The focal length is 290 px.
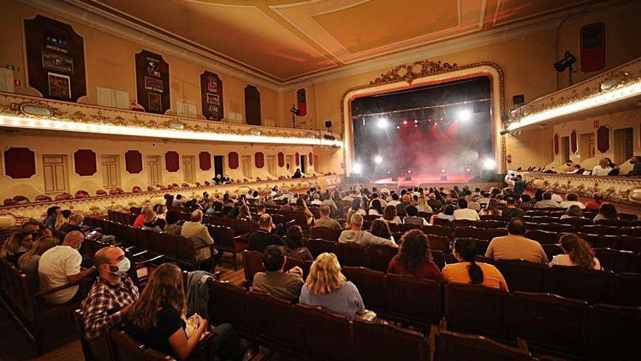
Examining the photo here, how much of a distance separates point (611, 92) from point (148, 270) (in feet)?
35.9

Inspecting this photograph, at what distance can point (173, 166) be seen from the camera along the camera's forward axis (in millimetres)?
12930

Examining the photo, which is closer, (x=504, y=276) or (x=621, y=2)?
(x=504, y=276)

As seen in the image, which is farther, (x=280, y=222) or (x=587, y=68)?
(x=587, y=68)

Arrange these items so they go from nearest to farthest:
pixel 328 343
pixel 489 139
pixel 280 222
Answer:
pixel 328 343
pixel 280 222
pixel 489 139

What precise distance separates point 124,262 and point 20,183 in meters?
8.69

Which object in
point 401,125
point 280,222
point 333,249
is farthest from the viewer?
point 401,125

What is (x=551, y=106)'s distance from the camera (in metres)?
9.95

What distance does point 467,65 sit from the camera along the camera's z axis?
47.2 ft

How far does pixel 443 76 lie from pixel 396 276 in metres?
15.1

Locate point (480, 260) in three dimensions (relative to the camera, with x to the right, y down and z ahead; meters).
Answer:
(1.62, 0.81, 2.91)

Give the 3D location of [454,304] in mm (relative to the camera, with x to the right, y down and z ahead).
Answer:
(1070, 992, 2297)

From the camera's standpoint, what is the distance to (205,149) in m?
14.2

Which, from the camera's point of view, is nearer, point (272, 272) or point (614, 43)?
point (272, 272)

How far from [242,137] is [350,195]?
308 inches

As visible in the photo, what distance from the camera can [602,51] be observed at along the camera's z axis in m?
11.7

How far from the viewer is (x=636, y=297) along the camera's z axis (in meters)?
2.33

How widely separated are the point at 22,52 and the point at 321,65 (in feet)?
41.9

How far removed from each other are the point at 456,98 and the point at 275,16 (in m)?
9.71

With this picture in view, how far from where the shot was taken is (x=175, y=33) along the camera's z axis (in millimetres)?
12484

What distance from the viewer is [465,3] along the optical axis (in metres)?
11.1

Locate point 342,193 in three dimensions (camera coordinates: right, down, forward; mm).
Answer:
(932, 550, 12039)

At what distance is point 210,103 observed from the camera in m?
15.2
